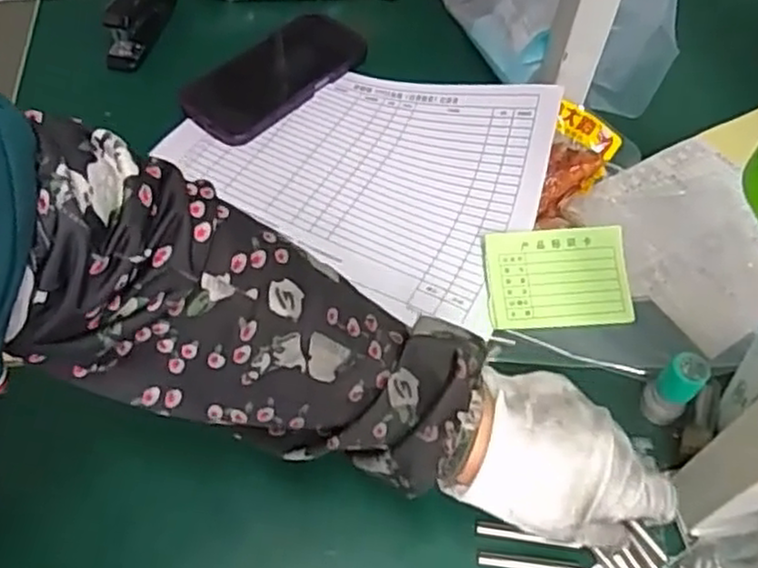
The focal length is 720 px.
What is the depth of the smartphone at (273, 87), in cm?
64.0
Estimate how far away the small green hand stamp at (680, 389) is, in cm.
42.7
